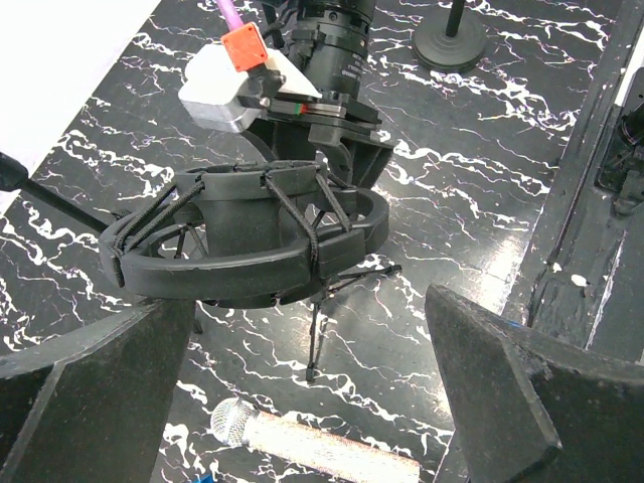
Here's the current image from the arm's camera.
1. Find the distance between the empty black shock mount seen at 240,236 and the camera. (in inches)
4.3 inches
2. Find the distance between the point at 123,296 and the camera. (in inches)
21.2 inches
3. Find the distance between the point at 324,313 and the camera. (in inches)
19.8 inches
